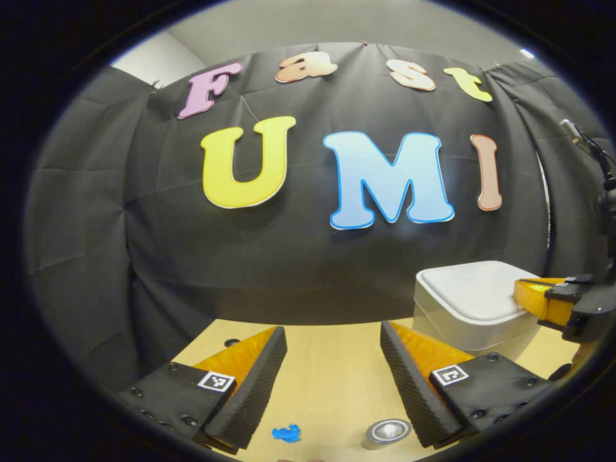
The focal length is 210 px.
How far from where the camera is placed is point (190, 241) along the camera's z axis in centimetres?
62.6

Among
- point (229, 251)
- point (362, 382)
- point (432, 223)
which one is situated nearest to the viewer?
point (362, 382)

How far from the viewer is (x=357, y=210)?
556mm

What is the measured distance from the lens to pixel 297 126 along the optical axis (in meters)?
0.582

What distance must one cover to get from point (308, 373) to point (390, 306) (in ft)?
1.105

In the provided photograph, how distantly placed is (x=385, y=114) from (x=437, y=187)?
1.061 ft

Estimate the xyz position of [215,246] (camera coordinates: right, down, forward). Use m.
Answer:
(-0.300, 0.055, 0.615)

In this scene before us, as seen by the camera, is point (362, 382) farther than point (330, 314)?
No

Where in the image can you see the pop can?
[387,432]

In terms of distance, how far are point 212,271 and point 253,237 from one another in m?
0.202

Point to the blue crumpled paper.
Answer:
[286, 434]

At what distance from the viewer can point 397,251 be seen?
549mm

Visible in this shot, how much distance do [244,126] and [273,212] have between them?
0.370m

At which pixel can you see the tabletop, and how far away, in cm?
[328,372], 38.7 cm

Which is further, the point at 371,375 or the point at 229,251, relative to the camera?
the point at 229,251

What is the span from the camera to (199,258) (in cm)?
62.4

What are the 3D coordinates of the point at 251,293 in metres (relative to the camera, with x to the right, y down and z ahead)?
(-0.183, 0.224, 0.612)

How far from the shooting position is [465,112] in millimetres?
495

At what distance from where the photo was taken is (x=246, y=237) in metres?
0.601

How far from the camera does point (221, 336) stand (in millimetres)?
550
